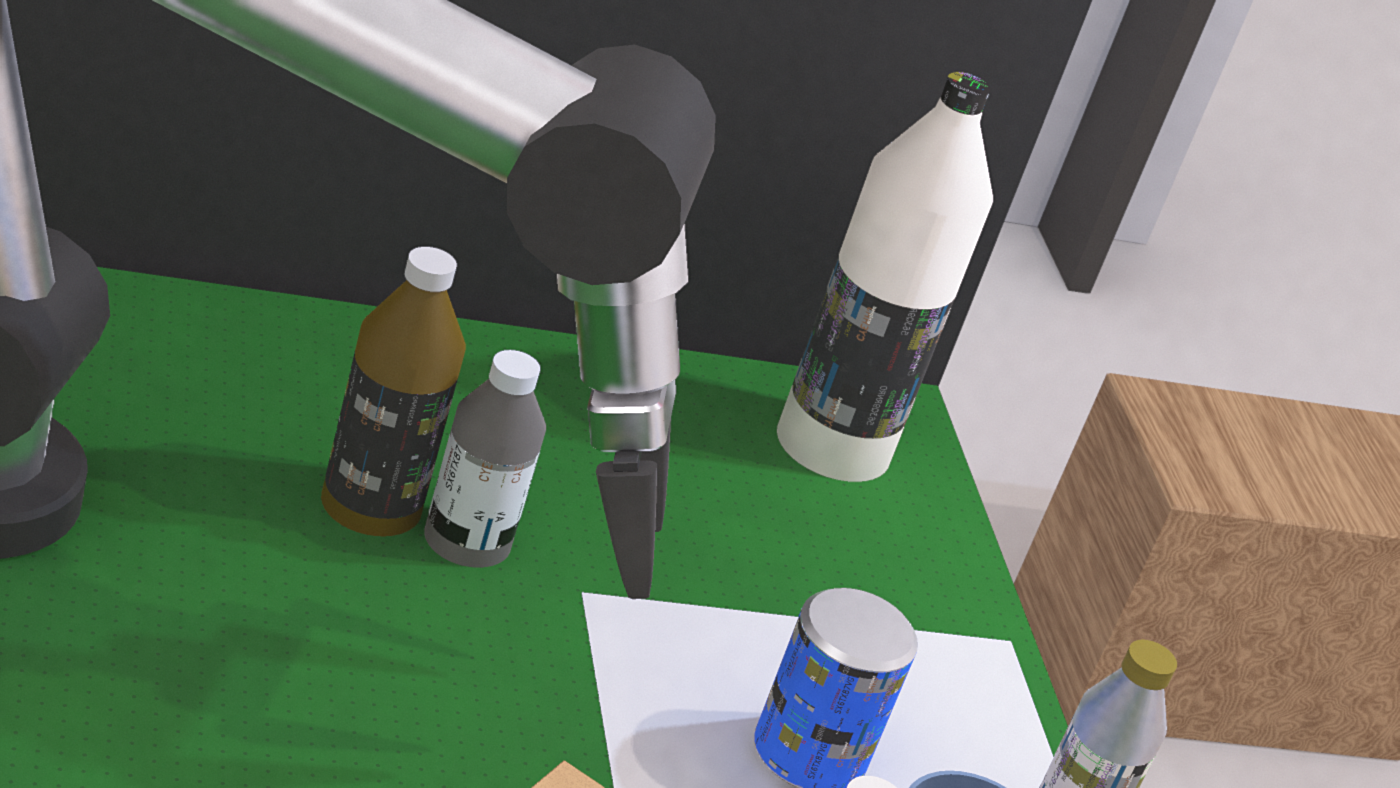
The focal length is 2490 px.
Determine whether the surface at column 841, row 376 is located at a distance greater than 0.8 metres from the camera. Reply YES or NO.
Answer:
YES
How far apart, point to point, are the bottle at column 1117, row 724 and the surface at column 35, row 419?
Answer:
About 0.66 metres apart.
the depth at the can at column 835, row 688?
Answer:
Approximately 1.48 metres.
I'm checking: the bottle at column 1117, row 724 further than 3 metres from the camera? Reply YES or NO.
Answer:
NO
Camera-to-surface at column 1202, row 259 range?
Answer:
Depth: 4.29 metres.
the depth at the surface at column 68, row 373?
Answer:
Roughly 1.48 metres.
